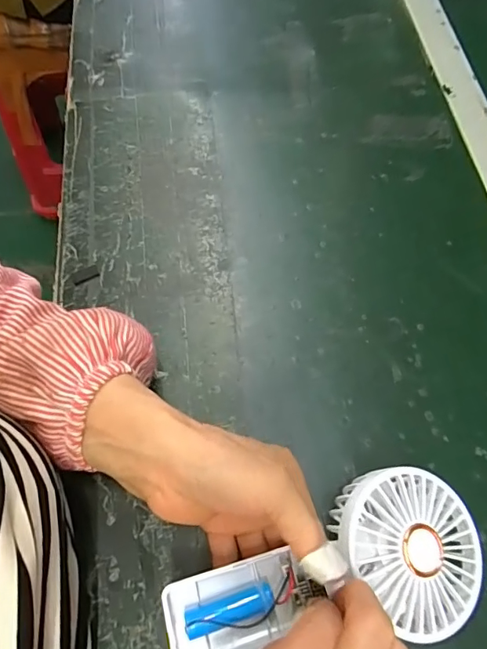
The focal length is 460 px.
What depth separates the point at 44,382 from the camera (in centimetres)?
25.7

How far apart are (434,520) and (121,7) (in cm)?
61.8

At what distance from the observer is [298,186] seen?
428 mm

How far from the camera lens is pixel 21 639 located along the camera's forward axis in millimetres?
192

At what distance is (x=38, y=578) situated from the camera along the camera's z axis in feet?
0.679

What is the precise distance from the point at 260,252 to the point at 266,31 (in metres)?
0.304

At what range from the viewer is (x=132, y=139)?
45.1cm

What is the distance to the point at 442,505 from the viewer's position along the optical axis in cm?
27.6

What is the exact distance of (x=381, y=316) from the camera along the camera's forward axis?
37.4cm

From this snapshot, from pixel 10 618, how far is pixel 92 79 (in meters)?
0.487

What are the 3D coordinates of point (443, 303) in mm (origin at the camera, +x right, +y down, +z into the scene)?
(166, -18, 378)

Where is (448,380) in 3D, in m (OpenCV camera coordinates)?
(0.158, 0.043, 0.352)

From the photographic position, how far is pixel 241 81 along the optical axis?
0.490m

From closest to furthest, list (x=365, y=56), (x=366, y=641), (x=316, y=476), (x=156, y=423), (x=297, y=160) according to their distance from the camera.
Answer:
1. (x=366, y=641)
2. (x=156, y=423)
3. (x=316, y=476)
4. (x=297, y=160)
5. (x=365, y=56)

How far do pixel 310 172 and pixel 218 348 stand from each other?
0.200 m

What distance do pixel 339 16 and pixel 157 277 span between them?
0.418 metres

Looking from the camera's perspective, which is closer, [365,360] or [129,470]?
[129,470]

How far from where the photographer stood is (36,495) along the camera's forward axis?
22.3cm

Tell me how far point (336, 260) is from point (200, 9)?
0.379 metres

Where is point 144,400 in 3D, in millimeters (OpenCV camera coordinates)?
(-55, 41, 252)

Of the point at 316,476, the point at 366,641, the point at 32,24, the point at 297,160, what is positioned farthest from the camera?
the point at 32,24

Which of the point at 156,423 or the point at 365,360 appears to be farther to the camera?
the point at 365,360
